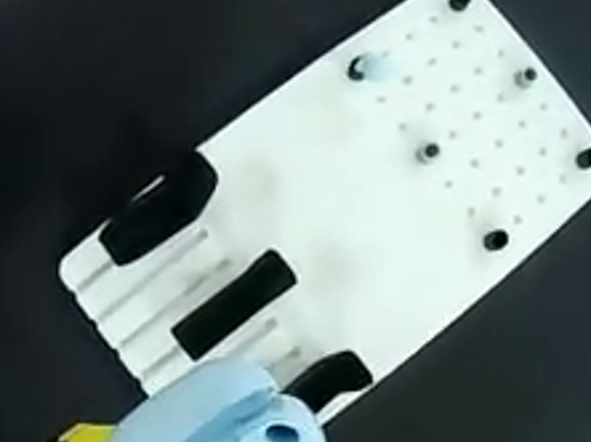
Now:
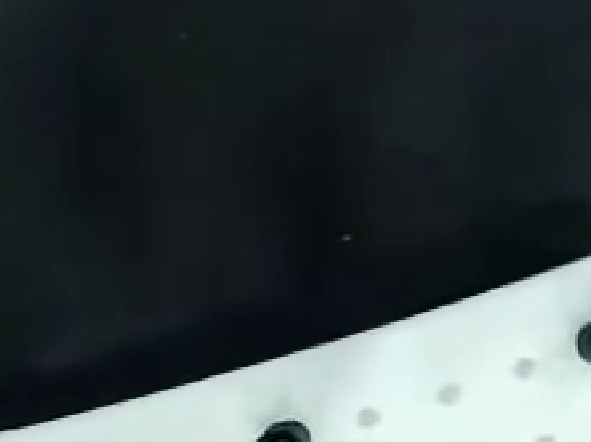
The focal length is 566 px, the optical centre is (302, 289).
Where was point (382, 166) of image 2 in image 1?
out of view
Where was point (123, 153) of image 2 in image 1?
out of view
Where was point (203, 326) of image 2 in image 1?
[301, 47]
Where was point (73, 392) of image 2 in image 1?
[245, 101]
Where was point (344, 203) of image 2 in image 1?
out of view
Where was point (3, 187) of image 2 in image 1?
[165, 29]
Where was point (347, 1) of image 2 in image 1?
out of view
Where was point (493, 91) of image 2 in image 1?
out of view
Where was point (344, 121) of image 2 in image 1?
out of view
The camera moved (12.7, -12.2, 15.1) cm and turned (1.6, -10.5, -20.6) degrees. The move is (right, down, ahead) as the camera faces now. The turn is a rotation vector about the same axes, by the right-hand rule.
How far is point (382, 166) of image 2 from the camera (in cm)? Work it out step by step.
In image 1: out of view, so can't triangulate
Depth by eye ≈ 14.1 cm
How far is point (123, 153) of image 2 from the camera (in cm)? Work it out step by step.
In image 1: out of view, so can't triangulate
Depth by eye ≈ 15.3 cm
